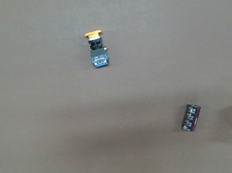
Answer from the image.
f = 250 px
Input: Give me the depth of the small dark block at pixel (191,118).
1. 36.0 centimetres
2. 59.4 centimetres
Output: 2
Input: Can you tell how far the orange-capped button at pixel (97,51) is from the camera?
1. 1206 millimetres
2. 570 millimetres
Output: 2
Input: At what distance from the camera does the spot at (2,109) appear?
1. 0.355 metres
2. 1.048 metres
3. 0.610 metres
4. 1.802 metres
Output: 3
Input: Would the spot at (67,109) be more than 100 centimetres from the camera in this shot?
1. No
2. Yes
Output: 1
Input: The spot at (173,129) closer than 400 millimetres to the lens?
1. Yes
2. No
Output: 2
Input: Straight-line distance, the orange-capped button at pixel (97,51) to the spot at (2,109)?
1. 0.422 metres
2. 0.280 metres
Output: 2
